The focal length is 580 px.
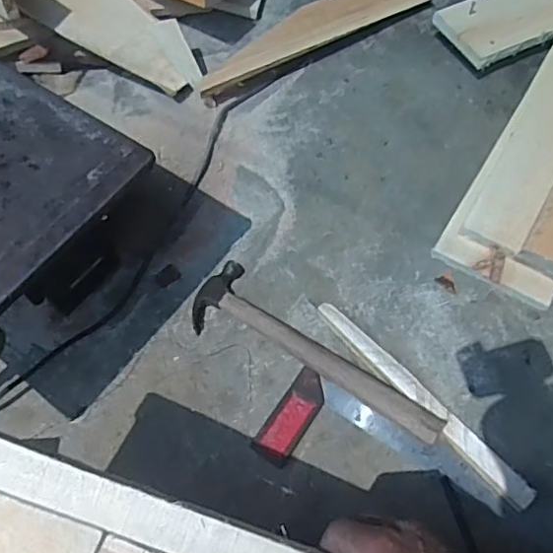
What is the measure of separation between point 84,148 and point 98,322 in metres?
0.26

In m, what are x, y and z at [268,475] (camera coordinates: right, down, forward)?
(-0.008, 0.212, 0.634)

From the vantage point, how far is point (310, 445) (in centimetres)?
64.8

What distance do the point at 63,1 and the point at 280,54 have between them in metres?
0.35

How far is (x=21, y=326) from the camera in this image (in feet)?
2.41

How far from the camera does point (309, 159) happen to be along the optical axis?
83.5cm

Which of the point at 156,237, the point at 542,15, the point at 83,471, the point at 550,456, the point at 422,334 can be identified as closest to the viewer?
the point at 83,471

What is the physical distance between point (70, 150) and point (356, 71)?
52.1 centimetres

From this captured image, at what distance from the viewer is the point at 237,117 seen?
879 mm

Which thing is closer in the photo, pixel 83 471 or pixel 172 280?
pixel 83 471

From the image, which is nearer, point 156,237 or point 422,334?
point 422,334

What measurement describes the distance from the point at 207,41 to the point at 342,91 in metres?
0.26

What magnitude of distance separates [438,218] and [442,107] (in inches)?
8.04

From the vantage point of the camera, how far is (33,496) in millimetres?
390

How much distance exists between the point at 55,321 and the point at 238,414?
260 millimetres

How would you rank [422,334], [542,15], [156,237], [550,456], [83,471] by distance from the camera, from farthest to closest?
[542,15]
[156,237]
[422,334]
[550,456]
[83,471]

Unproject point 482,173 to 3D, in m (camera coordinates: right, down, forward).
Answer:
(0.271, -0.135, 0.761)

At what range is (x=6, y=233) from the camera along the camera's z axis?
51.5 centimetres

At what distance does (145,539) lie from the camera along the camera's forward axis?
394 mm

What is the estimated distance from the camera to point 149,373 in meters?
0.70

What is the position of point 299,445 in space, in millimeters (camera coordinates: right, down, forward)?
(25, 184, 649)

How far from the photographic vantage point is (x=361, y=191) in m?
0.80

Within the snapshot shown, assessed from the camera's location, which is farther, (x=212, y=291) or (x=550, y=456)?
(x=212, y=291)
